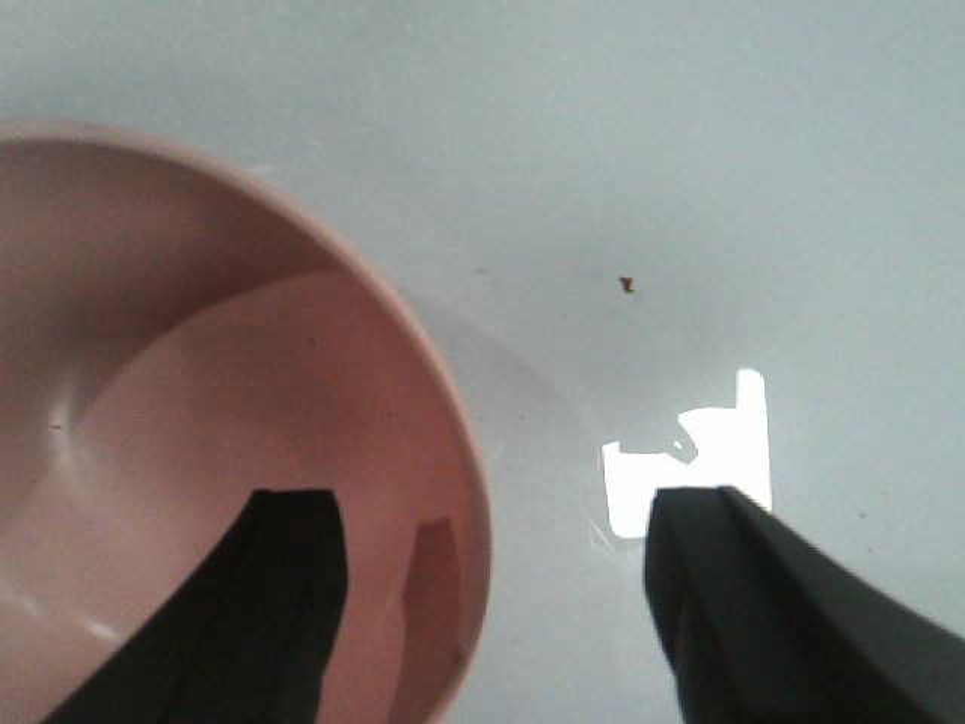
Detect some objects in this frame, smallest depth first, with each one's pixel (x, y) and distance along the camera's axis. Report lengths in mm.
- pink bowl: [180, 340]; 166 mm
- white plastic piece: [732, 445]; 177 mm

